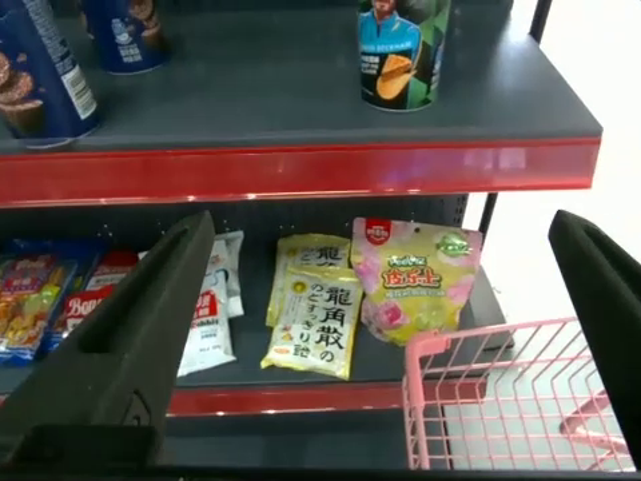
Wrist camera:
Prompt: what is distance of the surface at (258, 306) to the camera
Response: It's 74.9 centimetres away.

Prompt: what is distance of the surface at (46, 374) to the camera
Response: It's 7.5 centimetres away.

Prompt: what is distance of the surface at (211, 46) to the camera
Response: It's 47.6 centimetres away.

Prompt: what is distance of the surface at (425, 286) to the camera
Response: It's 61.9 centimetres away.

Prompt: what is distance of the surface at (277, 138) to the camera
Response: It's 34.2 centimetres away.

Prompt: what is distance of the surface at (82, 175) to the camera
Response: It's 34.8 centimetres away.

